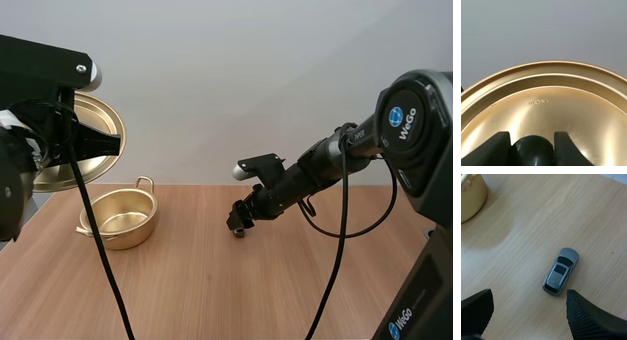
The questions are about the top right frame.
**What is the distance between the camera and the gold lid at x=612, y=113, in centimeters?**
15 centimeters

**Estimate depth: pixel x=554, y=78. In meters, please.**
0.17 meters

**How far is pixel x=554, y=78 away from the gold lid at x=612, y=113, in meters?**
0.05 meters

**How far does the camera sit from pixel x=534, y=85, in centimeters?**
18 centimeters

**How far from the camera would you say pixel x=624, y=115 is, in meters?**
0.15 meters

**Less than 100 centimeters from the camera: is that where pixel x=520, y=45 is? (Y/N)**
Y

